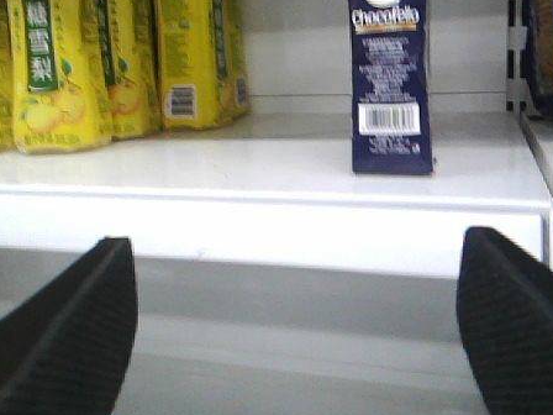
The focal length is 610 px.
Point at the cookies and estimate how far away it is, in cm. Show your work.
Location: (391, 57)
Endpoints: (352, 62), (424, 60)
Size in pixels = sqrt((424 - 352)^2 + (62 - 60)^2) = 72 px
Physical size: about 3.6 cm
Depth = focal length * physical size / size in pixels = 610 * 3.6 / 72 = 30.5 cm
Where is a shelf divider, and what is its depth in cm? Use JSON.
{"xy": [515, 9], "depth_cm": 56.9}
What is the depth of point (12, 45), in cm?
42.8
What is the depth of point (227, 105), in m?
0.575
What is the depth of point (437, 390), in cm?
64.5
